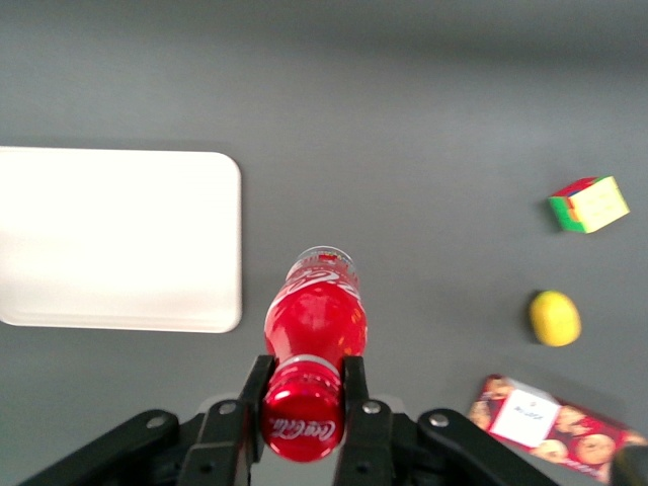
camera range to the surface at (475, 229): 574 millimetres
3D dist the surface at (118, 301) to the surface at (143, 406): 175 millimetres
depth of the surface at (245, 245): 579 millimetres
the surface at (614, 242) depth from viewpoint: 576 millimetres
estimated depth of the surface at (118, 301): 590 millimetres
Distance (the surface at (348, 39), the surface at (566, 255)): 447 millimetres
